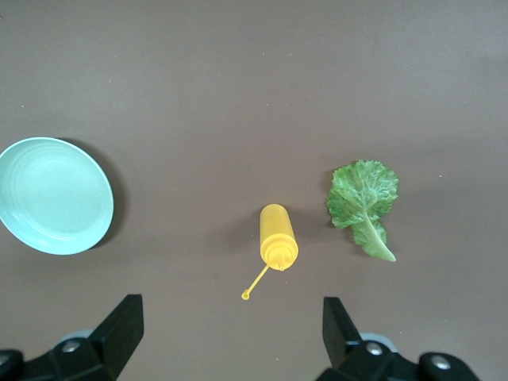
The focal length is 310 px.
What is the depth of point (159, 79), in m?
0.465
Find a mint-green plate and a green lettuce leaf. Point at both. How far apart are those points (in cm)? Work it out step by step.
Mint-green plate: at (55, 190), depth ≈ 50.9 cm
Green lettuce leaf: at (362, 194), depth ≈ 48.9 cm
Gap across the image ≈ 50.4 cm
Depth gap = 50.9 − 48.9 = 2.0 cm
Straight-line distance = √(gap across the image² + depth gap²) = √(50.4² + 2.0²) = 50.4 cm
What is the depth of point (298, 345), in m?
0.590
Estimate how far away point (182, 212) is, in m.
0.521
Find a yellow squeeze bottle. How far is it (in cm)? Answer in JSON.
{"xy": [279, 248], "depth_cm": 37.6}
